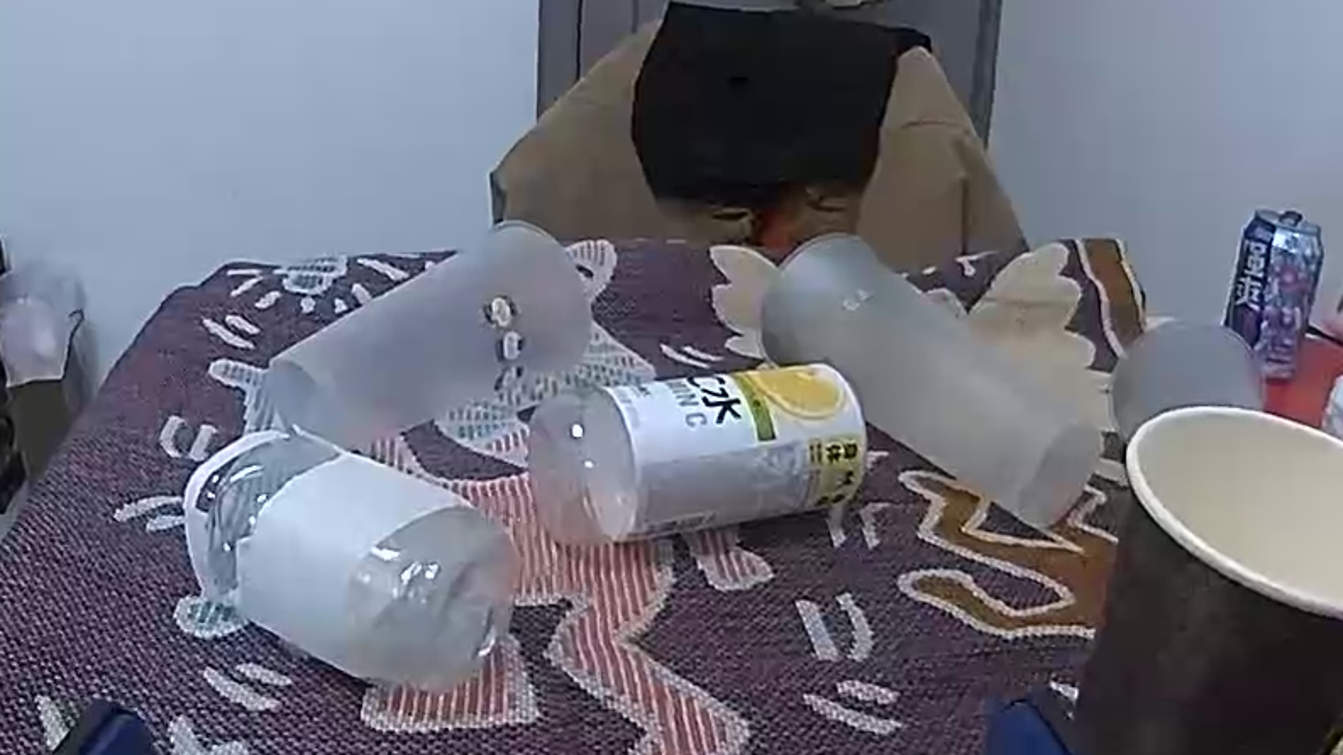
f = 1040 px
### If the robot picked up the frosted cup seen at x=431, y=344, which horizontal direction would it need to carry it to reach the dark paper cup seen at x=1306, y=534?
right

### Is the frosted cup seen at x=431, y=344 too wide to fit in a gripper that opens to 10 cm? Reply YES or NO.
NO

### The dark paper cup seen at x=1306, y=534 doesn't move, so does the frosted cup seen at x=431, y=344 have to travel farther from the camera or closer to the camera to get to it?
closer

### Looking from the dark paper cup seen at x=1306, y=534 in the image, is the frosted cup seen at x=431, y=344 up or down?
up

